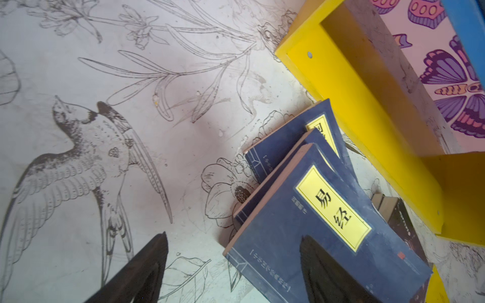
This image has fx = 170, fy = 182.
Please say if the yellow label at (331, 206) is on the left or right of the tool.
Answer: Right.
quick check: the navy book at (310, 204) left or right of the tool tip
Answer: Right.
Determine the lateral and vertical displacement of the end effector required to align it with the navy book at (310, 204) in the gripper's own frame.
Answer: 8.0 cm to the right, then 3.7 cm down.
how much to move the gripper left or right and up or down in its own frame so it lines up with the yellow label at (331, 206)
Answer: 10.4 cm to the right, then 4.3 cm down.
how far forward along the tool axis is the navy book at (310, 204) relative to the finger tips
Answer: 6.7 cm.
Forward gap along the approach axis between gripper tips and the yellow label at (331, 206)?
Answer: 7.0 cm.
